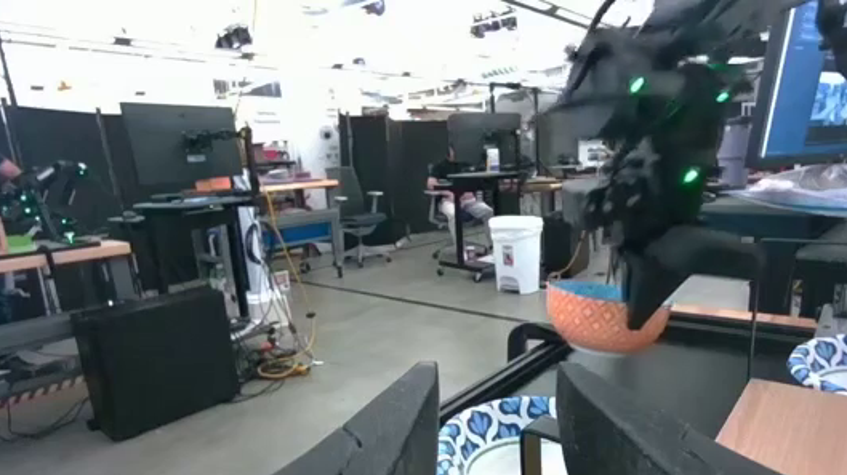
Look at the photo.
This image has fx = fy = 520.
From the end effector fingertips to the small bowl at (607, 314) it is 37.0 centimetres.
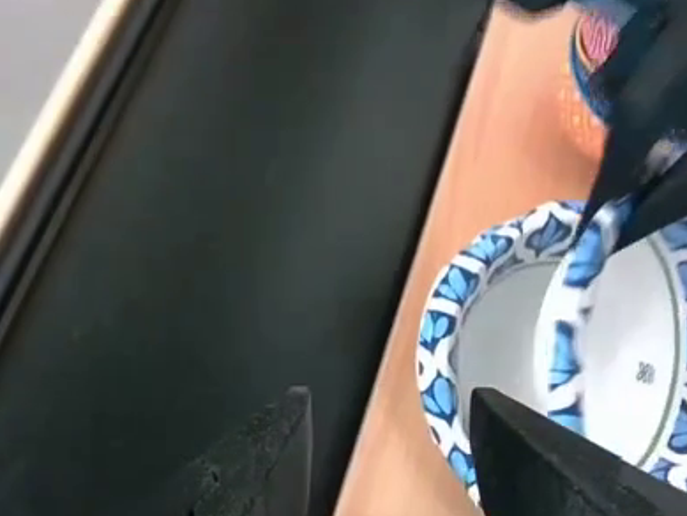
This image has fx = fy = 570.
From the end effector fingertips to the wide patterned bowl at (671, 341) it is 27.2 centimetres.
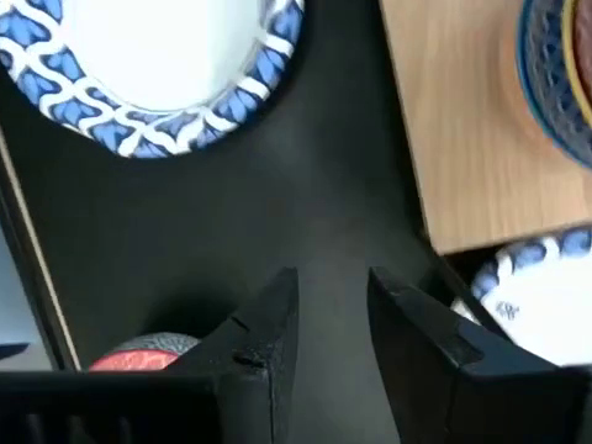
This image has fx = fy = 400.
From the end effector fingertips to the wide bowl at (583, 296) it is 22.9 centimetres.
